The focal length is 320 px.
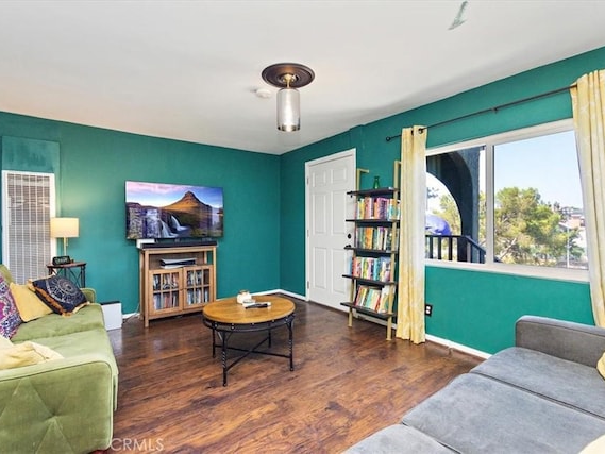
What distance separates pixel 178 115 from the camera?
11.4ft

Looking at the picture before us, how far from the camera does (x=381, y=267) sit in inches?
135

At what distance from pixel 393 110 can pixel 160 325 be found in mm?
3635

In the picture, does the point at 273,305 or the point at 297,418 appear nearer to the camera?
the point at 297,418

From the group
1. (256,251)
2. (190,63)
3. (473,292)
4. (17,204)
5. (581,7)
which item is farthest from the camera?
(256,251)

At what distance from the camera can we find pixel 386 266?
11.1 ft

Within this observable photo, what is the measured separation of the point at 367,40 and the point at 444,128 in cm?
140

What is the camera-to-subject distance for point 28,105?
3173 mm

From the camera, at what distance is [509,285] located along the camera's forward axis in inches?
103

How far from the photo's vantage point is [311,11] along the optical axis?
1.78m

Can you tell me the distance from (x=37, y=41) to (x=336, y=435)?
3.07 metres

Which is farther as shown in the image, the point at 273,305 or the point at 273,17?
the point at 273,305

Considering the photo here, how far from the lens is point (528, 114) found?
2.48m

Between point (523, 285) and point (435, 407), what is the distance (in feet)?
5.78

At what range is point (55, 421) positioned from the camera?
1.41m

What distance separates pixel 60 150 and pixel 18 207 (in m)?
0.77

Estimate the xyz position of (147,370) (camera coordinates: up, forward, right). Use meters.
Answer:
(-1.17, 2.55, -1.26)

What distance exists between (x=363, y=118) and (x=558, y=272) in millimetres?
2403

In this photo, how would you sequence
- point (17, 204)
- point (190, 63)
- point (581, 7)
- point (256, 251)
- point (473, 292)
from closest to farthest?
point (581, 7) < point (190, 63) < point (473, 292) < point (17, 204) < point (256, 251)

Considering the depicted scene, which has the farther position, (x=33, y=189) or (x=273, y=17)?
(x=33, y=189)

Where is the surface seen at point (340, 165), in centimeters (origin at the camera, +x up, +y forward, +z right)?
(84, 428, 52)

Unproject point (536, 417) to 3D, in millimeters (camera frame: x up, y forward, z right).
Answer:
(-735, 1222, 903)

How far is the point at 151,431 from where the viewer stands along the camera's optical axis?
5.91 ft
